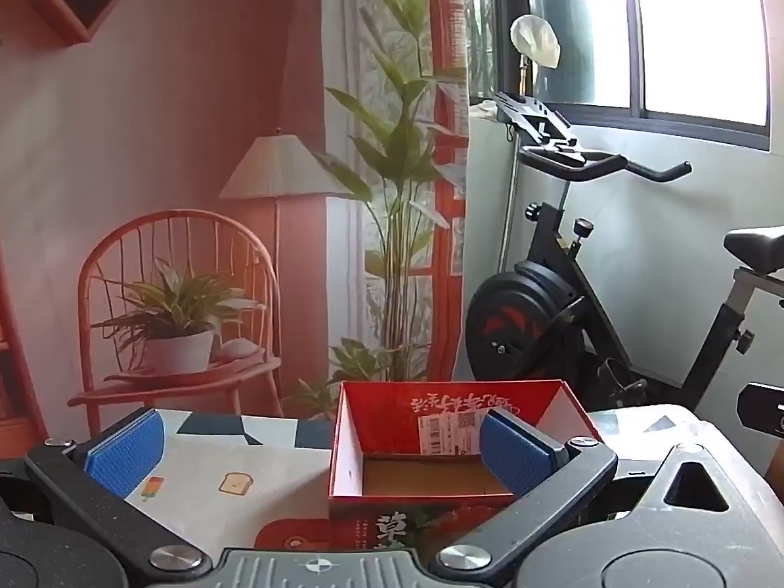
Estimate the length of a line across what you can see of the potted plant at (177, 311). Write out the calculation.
Actual size ≈ 24.4 cm
Edge pixels: (131, 362), (212, 274)
Size in pixels = sqrt((212 - 131)^2 + (362 - 274)^2) = 120 px
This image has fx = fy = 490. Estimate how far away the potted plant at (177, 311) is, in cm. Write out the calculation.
Distance from the camera = focal length * actual size / size in pixels = 490 * 24.4 / 120 = 99.6 cm
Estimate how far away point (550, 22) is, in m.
1.524
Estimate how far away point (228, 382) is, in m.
1.041
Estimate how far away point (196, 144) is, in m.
0.869
